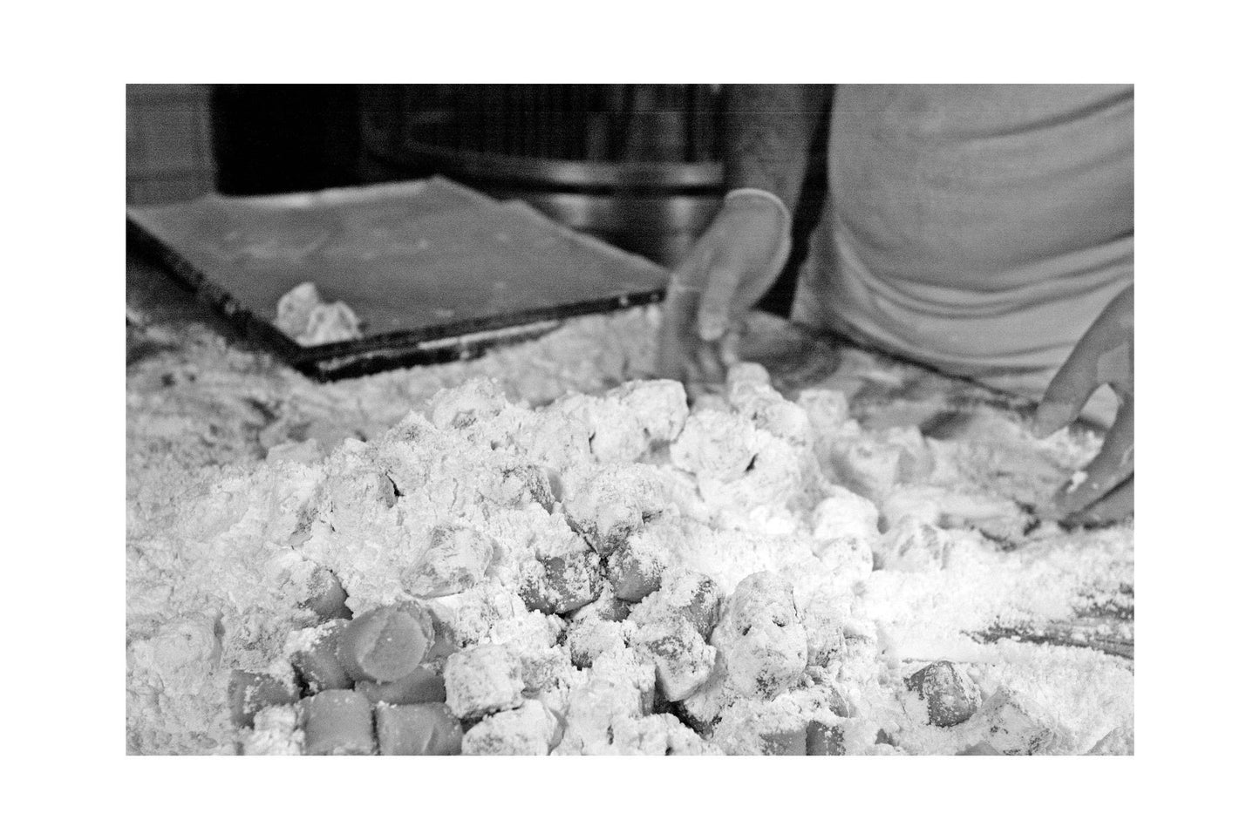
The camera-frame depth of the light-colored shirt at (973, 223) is 210.2 centimeters.
